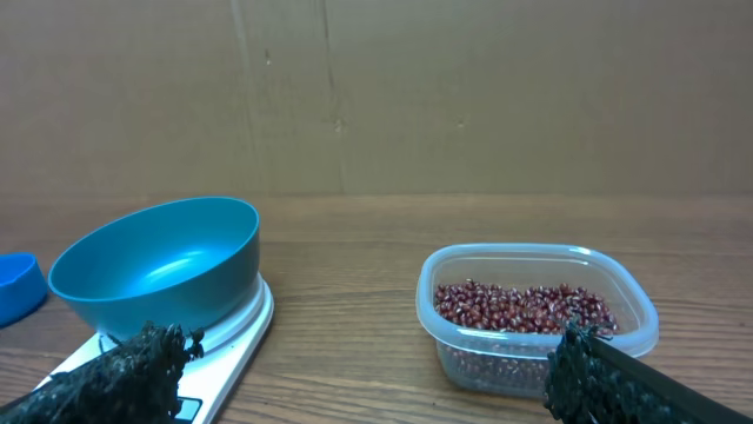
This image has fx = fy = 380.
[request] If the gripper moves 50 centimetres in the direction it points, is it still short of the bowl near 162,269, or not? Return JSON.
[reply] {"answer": false}
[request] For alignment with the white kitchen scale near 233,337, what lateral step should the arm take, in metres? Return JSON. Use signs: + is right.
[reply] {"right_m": -0.121}
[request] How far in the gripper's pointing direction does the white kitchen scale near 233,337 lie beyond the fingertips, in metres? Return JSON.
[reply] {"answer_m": 0.179}
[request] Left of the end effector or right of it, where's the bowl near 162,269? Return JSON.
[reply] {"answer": "left"}
